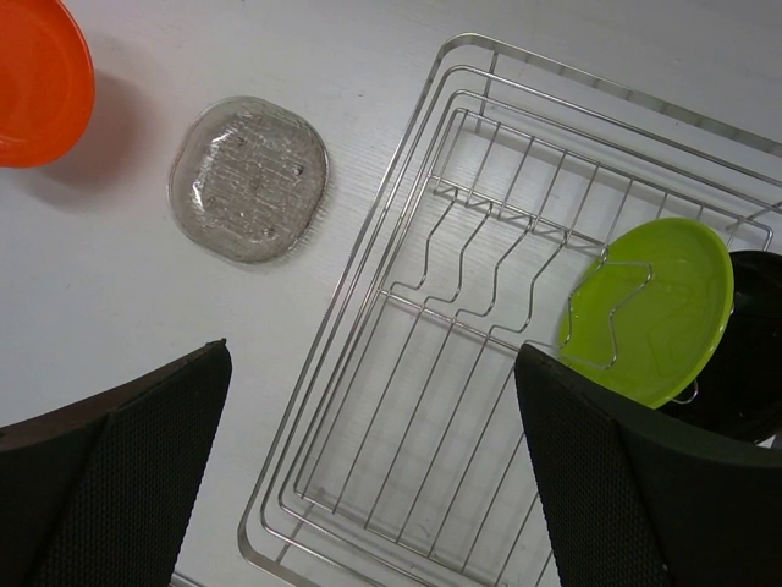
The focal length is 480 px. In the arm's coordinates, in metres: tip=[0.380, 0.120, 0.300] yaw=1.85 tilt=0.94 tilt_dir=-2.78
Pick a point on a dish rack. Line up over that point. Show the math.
Dish rack: pixel (416, 405)
Going straight down, the gripper lands at: (420, 335)
Gap right in the image: about -0.005 m
Gap up in the image: about -0.063 m
Image right, in the arm's axes = (cos(yaw), sin(yaw)) = (cos(1.85), sin(1.85)) = (-0.276, 0.961)
Image up, in the arm's axes = (-sin(yaw), cos(yaw)) = (-0.961, -0.276)
Move = gap right * image right + gap up * image up = -0.005 * (-0.276, 0.961) + (-0.063) * (-0.961, -0.276) = (0.062, 0.013) m
New position = tip + move = (0.380, 0.120) + (0.062, 0.013) = (0.442, 0.133) m
Distance to move = sqrt(0.062^2 + 0.013^2) = 0.063 m
Lined up before moving (within 0.02 m)? 0.063 >= 0.02, so no
